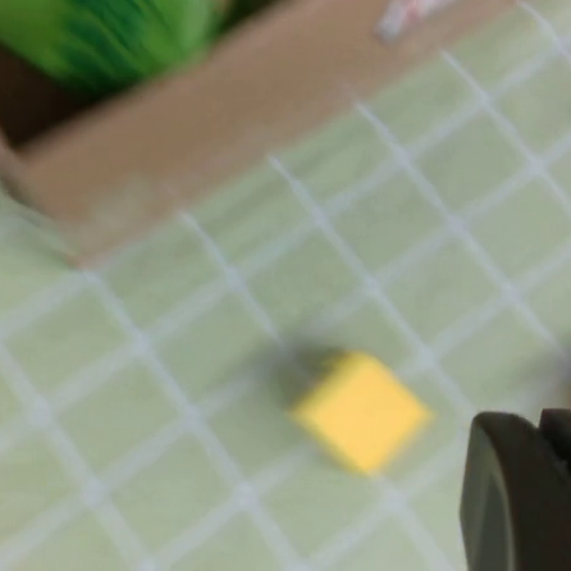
(1) what depth is the yellow cube at pixel x=360, y=410 at
A rough figure will do.
Solution: The camera is 30 cm from the yellow cube at pixel x=360, y=410.
(2) Estimate the yellow cube at pixel x=360, y=410's real width, not how big it looks in the image. A rough figure will do.
Solution: Best guess: 4 cm.
